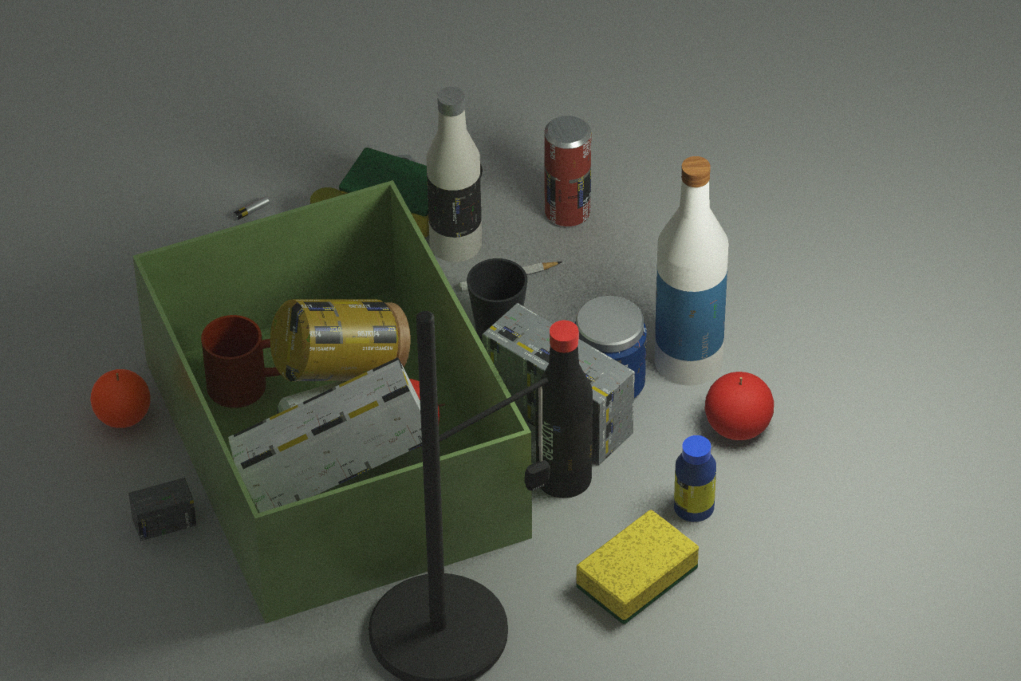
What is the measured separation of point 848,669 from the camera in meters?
3.604

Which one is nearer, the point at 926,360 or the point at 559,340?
the point at 559,340

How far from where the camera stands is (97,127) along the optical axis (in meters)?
4.166

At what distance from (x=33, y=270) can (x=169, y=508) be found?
43.3 centimetres

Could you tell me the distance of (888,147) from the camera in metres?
4.127

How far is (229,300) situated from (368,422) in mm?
348

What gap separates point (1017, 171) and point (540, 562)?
80.9 centimetres

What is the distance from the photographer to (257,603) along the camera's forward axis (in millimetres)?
3666

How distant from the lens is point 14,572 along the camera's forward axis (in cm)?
370.3

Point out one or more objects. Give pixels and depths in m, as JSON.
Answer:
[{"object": "cup", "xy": [494, 290], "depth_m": 3.915}]

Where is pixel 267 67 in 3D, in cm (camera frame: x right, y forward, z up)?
(-29.3, 423.4, 33.0)

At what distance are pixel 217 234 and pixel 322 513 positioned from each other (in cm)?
39.6

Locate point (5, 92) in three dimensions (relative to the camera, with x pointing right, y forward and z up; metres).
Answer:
(-0.606, 4.208, 0.297)

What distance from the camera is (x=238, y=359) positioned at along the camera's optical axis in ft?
12.462

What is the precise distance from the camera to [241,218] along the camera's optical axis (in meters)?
4.058

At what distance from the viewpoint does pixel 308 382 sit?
12.727 ft

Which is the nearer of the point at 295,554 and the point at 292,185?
the point at 295,554
